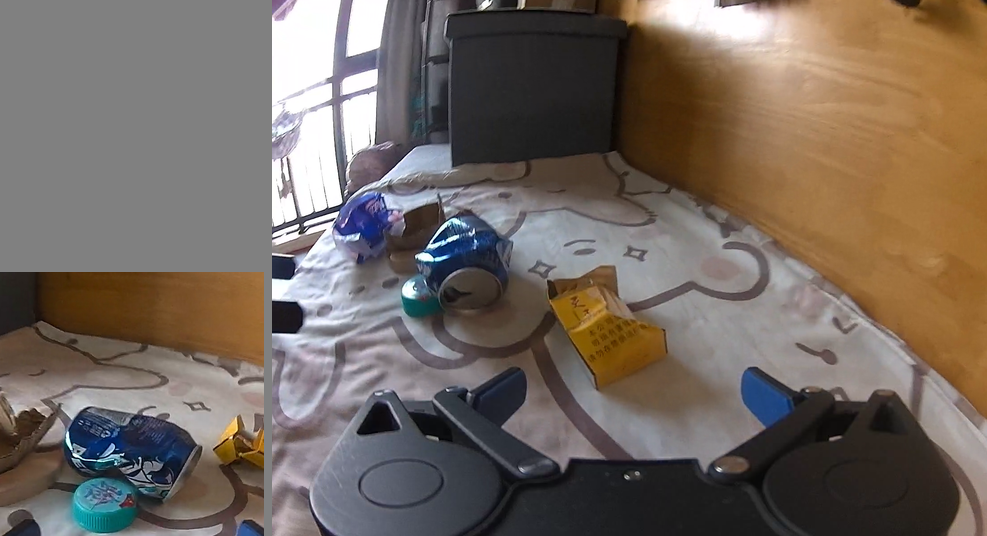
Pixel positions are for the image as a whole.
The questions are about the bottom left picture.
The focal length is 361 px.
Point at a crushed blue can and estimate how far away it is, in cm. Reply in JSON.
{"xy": [133, 454], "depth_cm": 25.7}
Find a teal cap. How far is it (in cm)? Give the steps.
Pixel: (105, 504)
Opposite edges: (71, 505), (136, 505)
Span in the image = 136 - 71 = 65 px
Real span ≈ 4.8 cm
Distance from the camera = focal length * real span / span in the image = 361 * 4.8 / 65 = 26.7 cm
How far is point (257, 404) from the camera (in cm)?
46.0
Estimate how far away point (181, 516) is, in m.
0.274
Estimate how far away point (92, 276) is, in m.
0.622
